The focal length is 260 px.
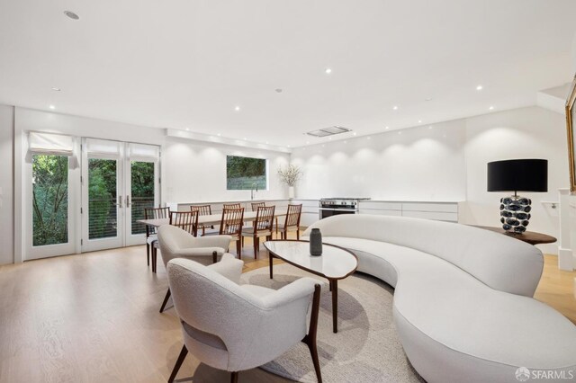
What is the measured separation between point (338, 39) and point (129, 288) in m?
3.79

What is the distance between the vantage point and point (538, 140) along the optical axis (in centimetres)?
460

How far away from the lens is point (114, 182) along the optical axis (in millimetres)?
5473

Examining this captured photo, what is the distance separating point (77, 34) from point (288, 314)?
3195 millimetres

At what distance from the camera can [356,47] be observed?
275 centimetres

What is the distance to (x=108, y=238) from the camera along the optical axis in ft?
17.6

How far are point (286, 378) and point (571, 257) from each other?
467cm

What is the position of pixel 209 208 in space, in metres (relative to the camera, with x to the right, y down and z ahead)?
(-1.84, 0.39, 5.98)

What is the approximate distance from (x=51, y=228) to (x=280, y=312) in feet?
18.3

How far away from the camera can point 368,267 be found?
10.7 ft

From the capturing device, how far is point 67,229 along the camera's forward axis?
16.2 feet

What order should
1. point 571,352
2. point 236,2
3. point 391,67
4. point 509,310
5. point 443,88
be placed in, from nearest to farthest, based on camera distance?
1. point 571,352
2. point 509,310
3. point 236,2
4. point 391,67
5. point 443,88

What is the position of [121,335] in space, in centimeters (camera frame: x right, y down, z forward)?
(-142, 123, 217)

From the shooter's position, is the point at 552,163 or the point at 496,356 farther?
the point at 552,163

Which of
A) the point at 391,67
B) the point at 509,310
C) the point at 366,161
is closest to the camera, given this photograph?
the point at 509,310

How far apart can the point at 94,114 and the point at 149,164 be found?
4.71 ft

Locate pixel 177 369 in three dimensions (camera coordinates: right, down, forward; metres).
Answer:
(-0.67, 1.09, 1.56)

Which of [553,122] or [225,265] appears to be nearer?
[225,265]

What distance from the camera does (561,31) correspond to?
249cm

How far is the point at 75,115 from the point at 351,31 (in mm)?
5426

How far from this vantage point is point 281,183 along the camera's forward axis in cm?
885

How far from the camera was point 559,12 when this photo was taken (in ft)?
7.31
